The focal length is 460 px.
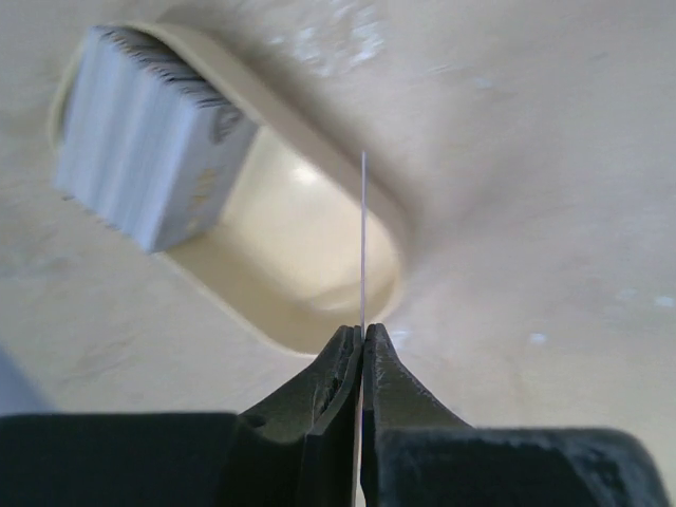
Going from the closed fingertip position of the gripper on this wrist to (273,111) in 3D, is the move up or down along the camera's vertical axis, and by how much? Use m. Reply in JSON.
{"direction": "up", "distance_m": 0.091}

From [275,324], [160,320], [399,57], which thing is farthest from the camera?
[160,320]

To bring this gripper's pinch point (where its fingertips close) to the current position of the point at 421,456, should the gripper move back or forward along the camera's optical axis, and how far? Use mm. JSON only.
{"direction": "back", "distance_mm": 118}

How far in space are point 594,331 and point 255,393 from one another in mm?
239

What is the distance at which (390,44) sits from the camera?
214mm

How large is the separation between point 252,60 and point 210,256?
0.108 metres

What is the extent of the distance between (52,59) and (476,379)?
31.2 centimetres

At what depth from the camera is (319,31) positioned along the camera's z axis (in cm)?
22.1

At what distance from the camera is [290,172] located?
0.254 meters

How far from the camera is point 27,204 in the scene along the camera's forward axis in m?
0.323

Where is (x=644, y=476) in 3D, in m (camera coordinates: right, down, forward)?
(0.021, 0.015, 0.028)

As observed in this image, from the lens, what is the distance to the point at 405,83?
0.220 metres

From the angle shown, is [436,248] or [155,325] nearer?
[436,248]

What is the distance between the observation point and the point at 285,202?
10.32 inches

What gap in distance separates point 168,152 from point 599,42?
0.195 m

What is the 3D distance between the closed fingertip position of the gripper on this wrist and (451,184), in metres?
0.119

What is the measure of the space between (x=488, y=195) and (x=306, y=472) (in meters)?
0.209

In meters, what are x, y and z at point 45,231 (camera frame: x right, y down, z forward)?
(-0.197, -0.015, 0.330)

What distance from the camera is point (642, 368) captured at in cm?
24.8

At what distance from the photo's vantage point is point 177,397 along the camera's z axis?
37.2cm

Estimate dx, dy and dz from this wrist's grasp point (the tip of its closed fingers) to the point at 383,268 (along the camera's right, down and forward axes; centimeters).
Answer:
(1.8, -1.7, 11.6)

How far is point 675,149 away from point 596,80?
5.1 centimetres

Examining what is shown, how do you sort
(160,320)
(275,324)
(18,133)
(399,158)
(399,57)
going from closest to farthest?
(399,57) < (399,158) < (275,324) < (18,133) < (160,320)

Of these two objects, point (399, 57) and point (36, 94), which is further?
point (36, 94)

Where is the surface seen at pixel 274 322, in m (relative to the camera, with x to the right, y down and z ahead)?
(-0.036, 0.040, 0.266)

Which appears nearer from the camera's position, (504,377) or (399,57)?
(399,57)

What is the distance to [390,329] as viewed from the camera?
0.937ft
